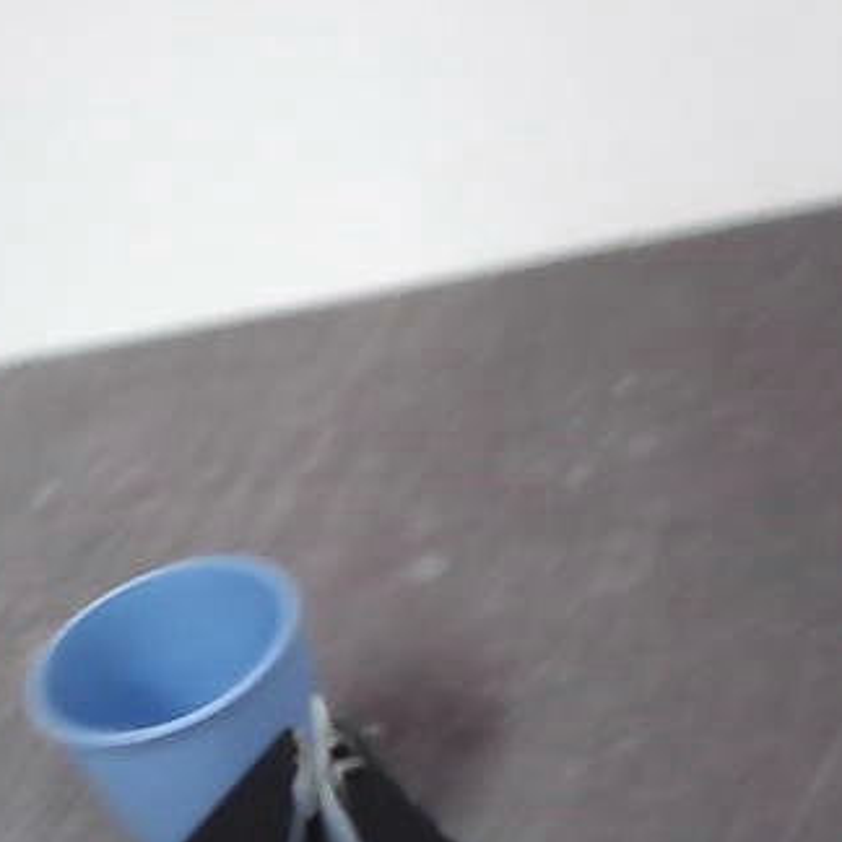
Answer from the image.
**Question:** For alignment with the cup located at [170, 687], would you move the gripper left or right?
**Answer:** Should be left.

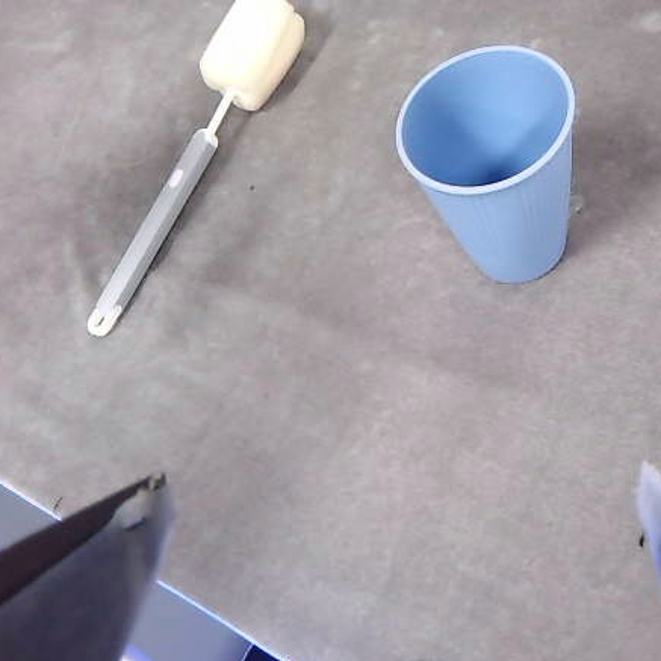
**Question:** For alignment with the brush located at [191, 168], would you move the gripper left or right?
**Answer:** Should be left.

